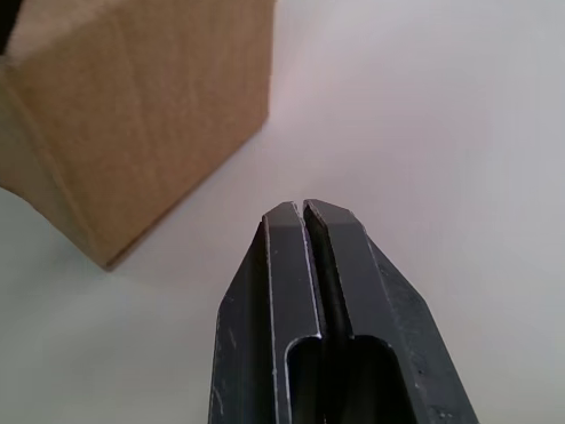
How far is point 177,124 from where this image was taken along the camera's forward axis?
105 millimetres

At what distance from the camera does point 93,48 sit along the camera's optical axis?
7.2 cm

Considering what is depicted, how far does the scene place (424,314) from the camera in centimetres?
6.6

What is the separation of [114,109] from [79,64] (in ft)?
0.046

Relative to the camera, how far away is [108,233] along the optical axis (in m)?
0.107

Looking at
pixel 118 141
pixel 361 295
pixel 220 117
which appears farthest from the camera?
pixel 220 117

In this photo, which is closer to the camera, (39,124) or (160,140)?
(39,124)

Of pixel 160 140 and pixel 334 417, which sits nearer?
pixel 334 417

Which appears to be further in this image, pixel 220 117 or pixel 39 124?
pixel 220 117

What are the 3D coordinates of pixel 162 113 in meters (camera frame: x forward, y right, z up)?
(0.098, -0.027, 0.022)

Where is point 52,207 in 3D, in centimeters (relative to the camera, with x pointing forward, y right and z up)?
(10.2, -5.4, 0.1)

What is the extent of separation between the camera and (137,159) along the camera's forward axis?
0.328 feet

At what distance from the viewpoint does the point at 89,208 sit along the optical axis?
0.314 feet

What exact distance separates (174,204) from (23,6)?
0.228ft

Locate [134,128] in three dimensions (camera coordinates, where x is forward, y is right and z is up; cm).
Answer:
(9.3, -3.1, 1.8)

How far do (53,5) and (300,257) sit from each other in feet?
0.181

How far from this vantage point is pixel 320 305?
66 mm

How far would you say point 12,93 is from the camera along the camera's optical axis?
65 mm

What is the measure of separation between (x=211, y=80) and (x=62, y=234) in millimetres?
59

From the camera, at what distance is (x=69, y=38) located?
0.067 meters

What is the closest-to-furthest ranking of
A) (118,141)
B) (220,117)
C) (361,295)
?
1. (361,295)
2. (118,141)
3. (220,117)

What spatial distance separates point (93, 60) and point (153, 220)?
0.056 metres
